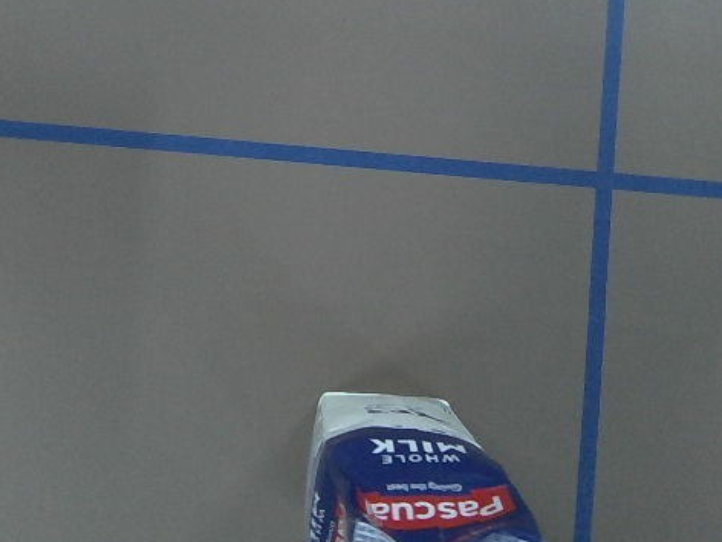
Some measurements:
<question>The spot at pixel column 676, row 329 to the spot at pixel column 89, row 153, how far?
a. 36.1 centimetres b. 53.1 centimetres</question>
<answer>a. 36.1 centimetres</answer>
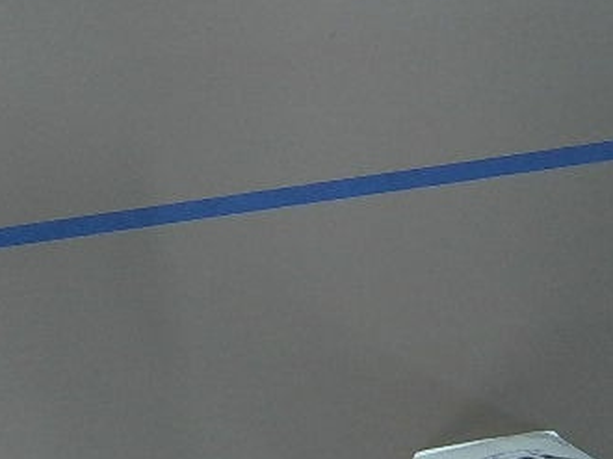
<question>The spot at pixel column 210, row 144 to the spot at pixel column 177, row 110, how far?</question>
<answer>2.5 centimetres.</answer>
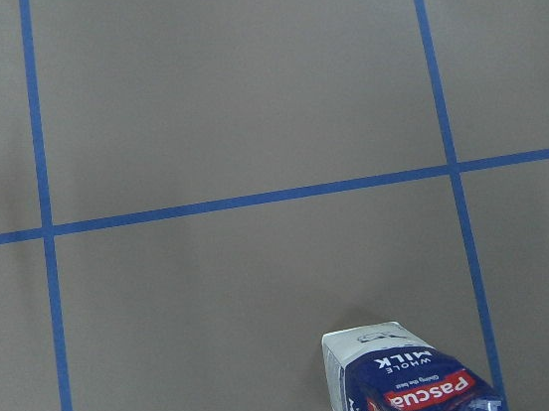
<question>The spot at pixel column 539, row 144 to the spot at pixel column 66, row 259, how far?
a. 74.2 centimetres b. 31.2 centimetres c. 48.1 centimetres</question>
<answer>c. 48.1 centimetres</answer>
